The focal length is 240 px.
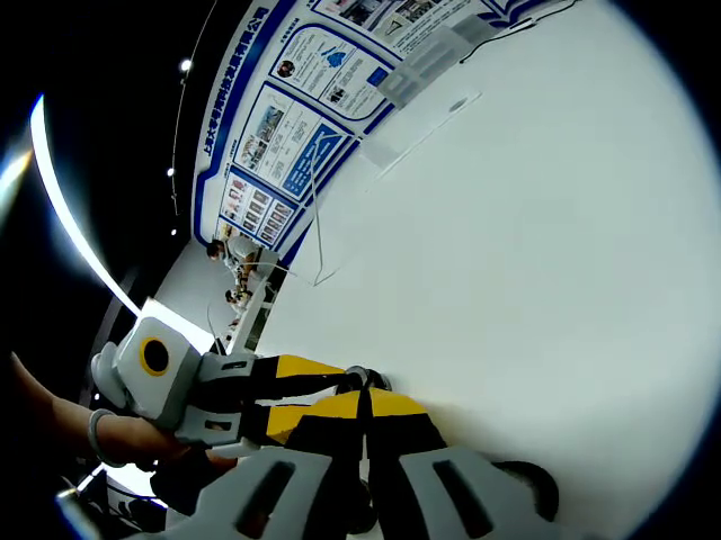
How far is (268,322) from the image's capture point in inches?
25.21

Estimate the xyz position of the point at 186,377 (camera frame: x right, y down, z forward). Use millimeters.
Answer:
(-135, 75, 132)

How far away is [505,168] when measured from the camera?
0.145 m

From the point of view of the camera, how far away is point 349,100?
1.635 m

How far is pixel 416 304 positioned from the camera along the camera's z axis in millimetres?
161

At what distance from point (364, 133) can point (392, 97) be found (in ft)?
4.356

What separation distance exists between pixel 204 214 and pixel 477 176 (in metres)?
4.143

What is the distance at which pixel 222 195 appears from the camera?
2779 millimetres

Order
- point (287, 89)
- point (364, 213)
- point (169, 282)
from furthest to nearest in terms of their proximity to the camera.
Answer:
point (169, 282)
point (287, 89)
point (364, 213)

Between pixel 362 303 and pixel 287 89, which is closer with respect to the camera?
pixel 362 303

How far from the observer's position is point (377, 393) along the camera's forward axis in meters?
0.101

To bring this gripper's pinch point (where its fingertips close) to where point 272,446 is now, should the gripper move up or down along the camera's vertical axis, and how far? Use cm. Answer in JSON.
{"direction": "down", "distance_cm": 3.9}

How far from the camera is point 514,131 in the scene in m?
0.150

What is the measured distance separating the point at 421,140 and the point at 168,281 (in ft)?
16.043

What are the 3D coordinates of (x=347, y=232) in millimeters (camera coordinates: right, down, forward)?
(-30, -80, 409)

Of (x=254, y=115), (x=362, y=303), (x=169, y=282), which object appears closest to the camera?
(x=362, y=303)

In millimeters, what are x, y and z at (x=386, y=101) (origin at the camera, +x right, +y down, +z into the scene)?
(186, -1490, 1606)

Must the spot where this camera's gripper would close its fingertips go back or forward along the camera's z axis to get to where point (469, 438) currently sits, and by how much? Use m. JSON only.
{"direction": "back", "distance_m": 0.047}

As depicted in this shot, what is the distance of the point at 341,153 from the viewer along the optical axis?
6.949 feet

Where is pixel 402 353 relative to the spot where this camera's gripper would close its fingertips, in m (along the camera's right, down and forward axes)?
(0.020, -0.014, 0.020)

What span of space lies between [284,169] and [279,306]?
7.436 feet

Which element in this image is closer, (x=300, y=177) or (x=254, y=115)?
(x=254, y=115)

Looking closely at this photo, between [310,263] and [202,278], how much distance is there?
14.268 feet

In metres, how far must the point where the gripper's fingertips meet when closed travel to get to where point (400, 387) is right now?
0.018

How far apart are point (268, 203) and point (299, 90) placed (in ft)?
5.092

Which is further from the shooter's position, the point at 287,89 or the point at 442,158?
the point at 287,89

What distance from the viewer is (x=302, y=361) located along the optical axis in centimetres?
14.9
